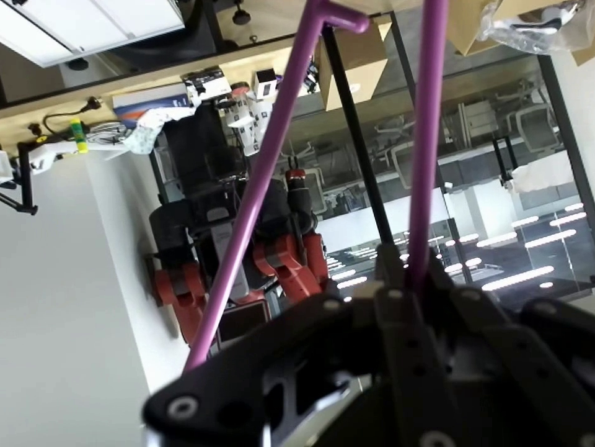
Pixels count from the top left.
At what distance from the camera does point (10, 223) appear in meters? Return JSON.
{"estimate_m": 1.93}

What's the range from the camera to the black rod seen at (355, 123) in meters? Return JSON.
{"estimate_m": 0.73}

